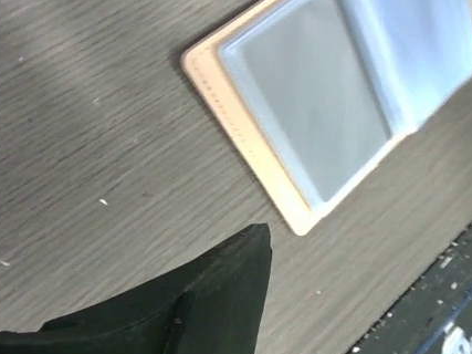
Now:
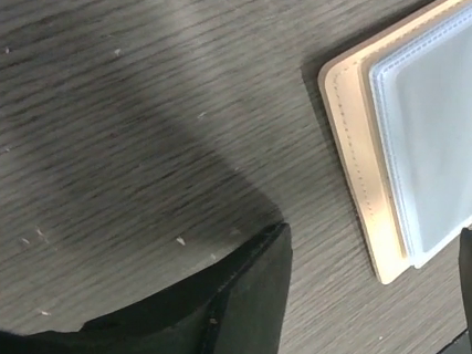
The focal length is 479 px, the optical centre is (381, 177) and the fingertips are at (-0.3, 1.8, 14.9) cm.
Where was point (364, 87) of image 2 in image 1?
[220, 65]
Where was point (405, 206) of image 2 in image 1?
[292, 163]
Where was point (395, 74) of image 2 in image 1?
[240, 51]
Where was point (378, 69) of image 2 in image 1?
[224, 49]
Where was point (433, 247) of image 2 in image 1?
[332, 198]
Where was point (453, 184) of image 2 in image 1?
[333, 142]
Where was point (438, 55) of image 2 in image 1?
[277, 35]
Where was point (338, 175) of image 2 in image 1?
[226, 142]
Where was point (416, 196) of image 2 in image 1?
[298, 154]
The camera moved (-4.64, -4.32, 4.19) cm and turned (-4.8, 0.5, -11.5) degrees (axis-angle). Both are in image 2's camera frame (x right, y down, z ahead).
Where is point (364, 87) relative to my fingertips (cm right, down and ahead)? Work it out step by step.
In image 1: (220, 65)
Lens distortion: small
Corrected for the turn = (220, 65) rotated by (4.8, -0.5, 11.5) degrees = (241, -10)
Disparity in x = 241 - 364 = -123 px
Pixels from centre = 241 - 381 = -140 px
Depth = (focal length * move right - pixels from centre * move ahead) / disparity = (479 * (-4.64) - (-140) * 4.19) / (-123) = (-2222.56 - (-586.6)) / (-123) = -1635.96 / (-123) = 13.3 cm
Right of the camera = (x - centre x) * depth / focal length = (364 - 381) * 13.3 / 479 = -0.5 cm
Down from the camera = (y - centre y) * depth / focal length = (87 - 177) * 13.3 / 479 = -2.5 cm
From the fingertips = (right, down, depth) - fingertips = (-0.5, -2.5, 13.3) - (-0.3, 1.8, 14.9) = (-0.2, -4.3, -1.6) cm
Between the fingers? no
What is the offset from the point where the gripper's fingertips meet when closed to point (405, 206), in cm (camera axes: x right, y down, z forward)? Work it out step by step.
In image 1: (292, 163)
Lens distortion: small
Corrected for the turn = (292, 163) rotated by (4.8, -0.5, 11.5) degrees = (296, 105)
Disparity in x = 296 - 405 = -109 px
Pixels from centre = 296 - 381 = -85 px
Depth = (focal length * move right - pixels from centre * move ahead) / disparity = (479 * (-4.64) - (-85) * 4.19) / (-109) = (-2222.56 - (-356.15)) / (-109) = -1866.41 / (-109) = 17.1 cm
Right of the camera = (x - centre x) * depth / focal length = (405 - 381) * 17.1 / 479 = 0.9 cm
Down from the camera = (y - centre y) * depth / focal length = (206 - 177) * 17.1 / 479 = 1.0 cm
From the fingertips = (right, down, depth) - fingertips = (0.9, 1.0, 17.1) - (-0.3, 1.8, 14.9) = (1.2, -0.8, 2.2) cm
Between the fingers? no
